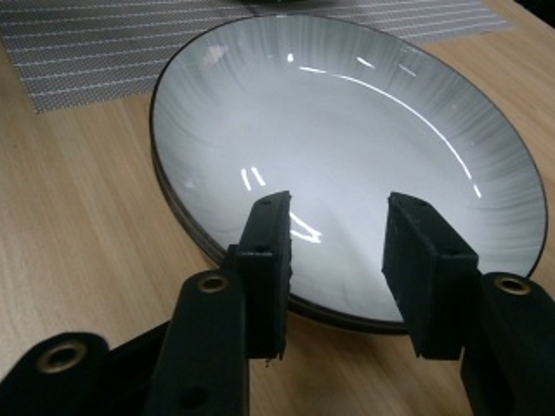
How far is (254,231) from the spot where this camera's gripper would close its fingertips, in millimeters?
37

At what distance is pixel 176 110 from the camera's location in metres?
0.162

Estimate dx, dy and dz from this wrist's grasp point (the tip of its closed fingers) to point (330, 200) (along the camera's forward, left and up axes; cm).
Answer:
(6.9, -1.0, 1.0)

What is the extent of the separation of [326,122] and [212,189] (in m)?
0.083

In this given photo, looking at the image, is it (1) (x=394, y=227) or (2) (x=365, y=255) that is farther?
(2) (x=365, y=255)

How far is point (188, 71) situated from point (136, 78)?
5.7 centimetres

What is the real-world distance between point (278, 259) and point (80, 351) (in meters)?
0.036

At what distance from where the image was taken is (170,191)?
0.419 feet

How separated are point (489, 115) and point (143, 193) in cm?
18.3

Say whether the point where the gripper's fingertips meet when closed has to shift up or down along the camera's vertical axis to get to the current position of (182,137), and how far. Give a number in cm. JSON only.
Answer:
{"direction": "up", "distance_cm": 3.6}

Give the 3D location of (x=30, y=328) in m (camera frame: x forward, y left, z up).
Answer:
(0.132, 0.083, -0.041)

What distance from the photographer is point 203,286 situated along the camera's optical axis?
0.231 ft

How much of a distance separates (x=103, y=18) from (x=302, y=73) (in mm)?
133

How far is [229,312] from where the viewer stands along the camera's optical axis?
0.204 feet

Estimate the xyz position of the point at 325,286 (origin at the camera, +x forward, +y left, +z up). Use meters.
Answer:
(0.146, -0.019, -0.031)

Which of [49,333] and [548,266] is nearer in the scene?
[49,333]

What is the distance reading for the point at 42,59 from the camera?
20.9cm

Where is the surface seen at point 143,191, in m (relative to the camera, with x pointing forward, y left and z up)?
(0.173, 0.060, 0.007)

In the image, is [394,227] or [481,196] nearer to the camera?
[394,227]

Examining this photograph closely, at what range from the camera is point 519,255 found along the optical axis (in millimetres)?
148

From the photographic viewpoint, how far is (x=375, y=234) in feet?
0.567

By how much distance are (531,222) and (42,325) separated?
0.644ft

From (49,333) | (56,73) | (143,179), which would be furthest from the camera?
(56,73)

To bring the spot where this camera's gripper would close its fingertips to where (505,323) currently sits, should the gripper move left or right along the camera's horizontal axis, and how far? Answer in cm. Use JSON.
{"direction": "right", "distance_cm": 2.0}

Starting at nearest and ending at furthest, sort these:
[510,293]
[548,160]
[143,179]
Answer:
[510,293] < [143,179] < [548,160]

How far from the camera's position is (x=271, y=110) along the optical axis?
201mm

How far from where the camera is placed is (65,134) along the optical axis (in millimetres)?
183
